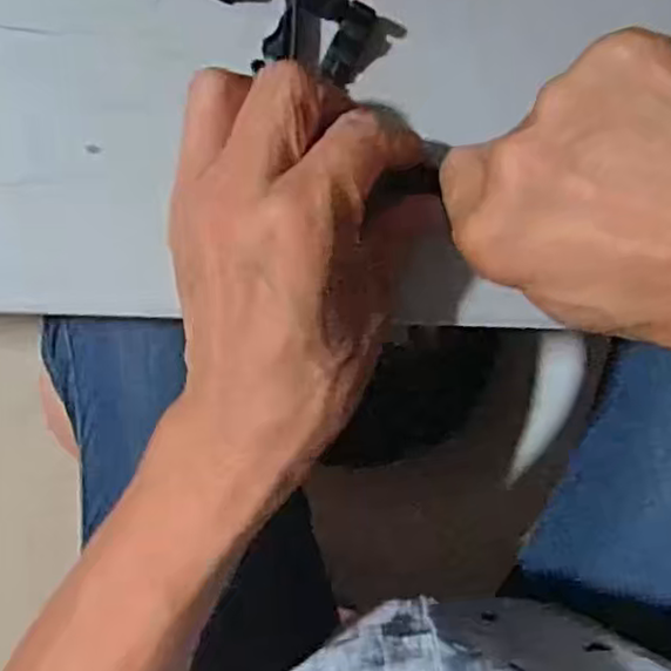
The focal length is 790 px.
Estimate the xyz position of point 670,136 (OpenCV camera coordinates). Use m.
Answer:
(0.084, -0.050, 0.191)

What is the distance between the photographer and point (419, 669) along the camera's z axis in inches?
12.04

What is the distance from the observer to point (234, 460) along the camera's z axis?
0.248 m

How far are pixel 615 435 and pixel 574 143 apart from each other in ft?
0.930

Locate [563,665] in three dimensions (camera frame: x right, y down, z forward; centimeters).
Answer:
(9.0, 12.9, 32.2)

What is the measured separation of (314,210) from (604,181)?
76 millimetres

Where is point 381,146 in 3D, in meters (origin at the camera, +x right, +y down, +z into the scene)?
(0.014, -0.057, 0.233)

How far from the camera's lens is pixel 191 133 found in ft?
0.770

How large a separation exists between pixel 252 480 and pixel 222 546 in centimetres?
2.5

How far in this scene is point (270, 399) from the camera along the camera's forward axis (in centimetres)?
23.8

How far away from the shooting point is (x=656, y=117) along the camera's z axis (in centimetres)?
19.2

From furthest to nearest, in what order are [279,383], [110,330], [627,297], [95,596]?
[110,330]
[95,596]
[279,383]
[627,297]

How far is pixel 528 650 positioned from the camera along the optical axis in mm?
336

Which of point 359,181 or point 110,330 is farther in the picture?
point 110,330

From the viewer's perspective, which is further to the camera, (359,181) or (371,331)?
(371,331)

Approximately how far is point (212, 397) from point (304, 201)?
6.9 centimetres

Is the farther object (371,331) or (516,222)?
(371,331)

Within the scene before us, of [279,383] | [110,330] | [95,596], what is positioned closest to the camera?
[279,383]

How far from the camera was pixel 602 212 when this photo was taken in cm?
19.9

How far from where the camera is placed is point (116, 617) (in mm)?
267

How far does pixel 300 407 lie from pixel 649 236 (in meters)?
0.109

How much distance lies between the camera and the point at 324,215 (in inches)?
8.43

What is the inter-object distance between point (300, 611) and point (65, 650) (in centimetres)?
19.3
